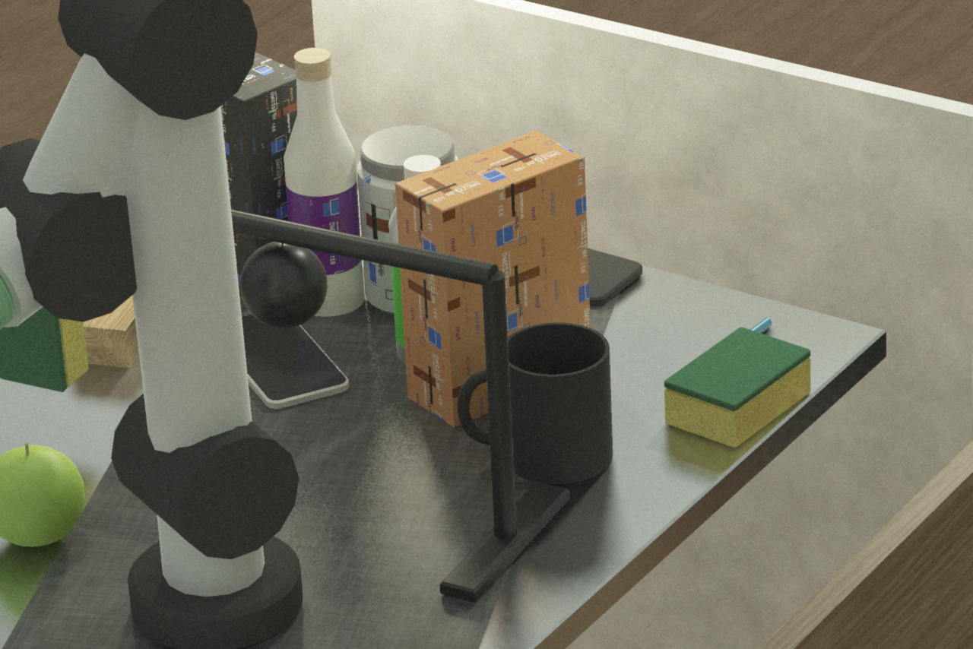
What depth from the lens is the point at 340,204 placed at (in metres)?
3.26

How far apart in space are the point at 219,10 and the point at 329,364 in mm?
631

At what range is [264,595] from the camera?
2864 millimetres

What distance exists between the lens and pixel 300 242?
2.92 metres

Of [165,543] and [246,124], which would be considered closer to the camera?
[165,543]

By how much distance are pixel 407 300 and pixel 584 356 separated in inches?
6.08

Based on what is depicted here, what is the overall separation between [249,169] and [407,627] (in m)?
0.54

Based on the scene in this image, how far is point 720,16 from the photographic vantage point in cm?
576.3

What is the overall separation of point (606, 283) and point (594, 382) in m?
0.31

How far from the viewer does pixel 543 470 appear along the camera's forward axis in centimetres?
304.6

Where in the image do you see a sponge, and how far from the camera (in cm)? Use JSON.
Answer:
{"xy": [737, 387], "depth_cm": 309.3}

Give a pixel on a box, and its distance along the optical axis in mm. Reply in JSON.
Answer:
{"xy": [505, 227], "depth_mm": 3085}

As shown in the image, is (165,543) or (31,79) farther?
(31,79)

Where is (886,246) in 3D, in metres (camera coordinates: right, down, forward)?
(0.349, -0.068, 3.389)

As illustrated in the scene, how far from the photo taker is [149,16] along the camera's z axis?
102.69 inches

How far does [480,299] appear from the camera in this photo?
10.159 feet

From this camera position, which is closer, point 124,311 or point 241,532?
point 241,532

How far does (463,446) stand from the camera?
310.7cm

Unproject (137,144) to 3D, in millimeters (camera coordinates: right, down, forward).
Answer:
(-241, -124, 2688)
